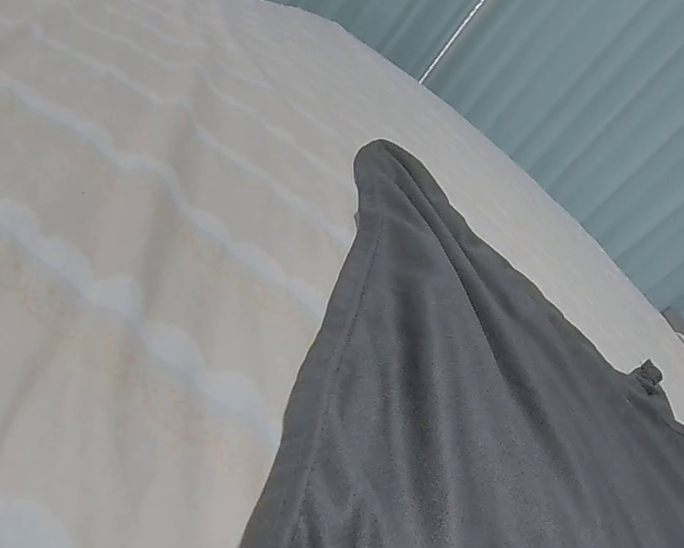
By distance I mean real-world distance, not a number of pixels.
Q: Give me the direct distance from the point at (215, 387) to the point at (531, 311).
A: About 11.3 inches apart.
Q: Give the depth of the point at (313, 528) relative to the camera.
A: Around 4.5 inches.
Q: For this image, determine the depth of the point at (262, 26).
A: The point at (262, 26) sits about 26.3 inches away.
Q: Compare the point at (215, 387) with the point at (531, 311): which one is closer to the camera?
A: It looks like the point at (215, 387) is nearer.
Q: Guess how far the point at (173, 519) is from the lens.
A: 3.9 inches.
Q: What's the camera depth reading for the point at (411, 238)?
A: About 12.4 inches from the camera.
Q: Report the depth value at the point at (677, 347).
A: About 42.7 inches.
